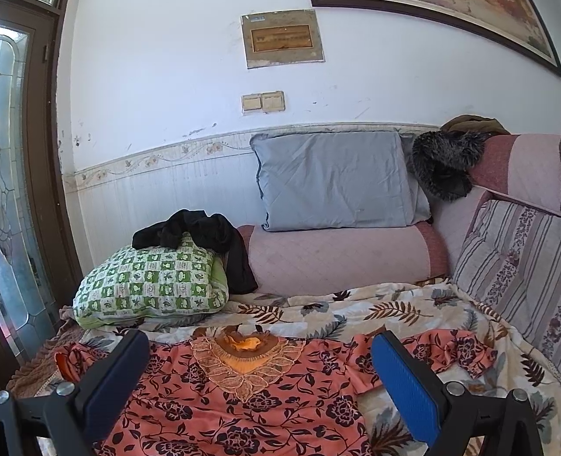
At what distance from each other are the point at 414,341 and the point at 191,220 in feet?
2.545

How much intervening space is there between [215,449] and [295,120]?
3.579 feet

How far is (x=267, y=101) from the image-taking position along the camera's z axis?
1027mm

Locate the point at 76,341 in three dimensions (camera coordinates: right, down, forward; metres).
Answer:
(-0.633, 0.345, 0.600)

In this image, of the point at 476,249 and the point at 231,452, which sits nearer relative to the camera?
the point at 231,452

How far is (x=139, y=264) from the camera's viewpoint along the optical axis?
2.412ft

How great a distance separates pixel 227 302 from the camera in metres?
0.826

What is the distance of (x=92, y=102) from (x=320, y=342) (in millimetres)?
1469

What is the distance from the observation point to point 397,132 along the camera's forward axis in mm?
960

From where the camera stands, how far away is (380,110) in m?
1.016

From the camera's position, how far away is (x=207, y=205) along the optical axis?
1.119 m

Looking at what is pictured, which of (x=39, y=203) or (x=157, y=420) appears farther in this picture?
(x=39, y=203)

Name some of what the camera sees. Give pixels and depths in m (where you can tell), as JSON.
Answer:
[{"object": "grey pillow", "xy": [334, 178], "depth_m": 0.953}, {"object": "leaf-patterned blanket", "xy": [406, 311], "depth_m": 0.708}, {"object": "orange dress", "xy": [236, 420], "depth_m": 0.368}, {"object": "pink bolster", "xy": [339, 256], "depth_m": 0.860}, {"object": "striped cushion", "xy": [528, 276]}]

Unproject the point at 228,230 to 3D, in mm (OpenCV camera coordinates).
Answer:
(-174, 7, 895)

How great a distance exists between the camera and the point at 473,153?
0.786 metres

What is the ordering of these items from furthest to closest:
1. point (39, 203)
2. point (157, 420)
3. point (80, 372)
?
point (39, 203) > point (80, 372) > point (157, 420)

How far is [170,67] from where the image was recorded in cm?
98.9

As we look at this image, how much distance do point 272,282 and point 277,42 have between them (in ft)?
3.248
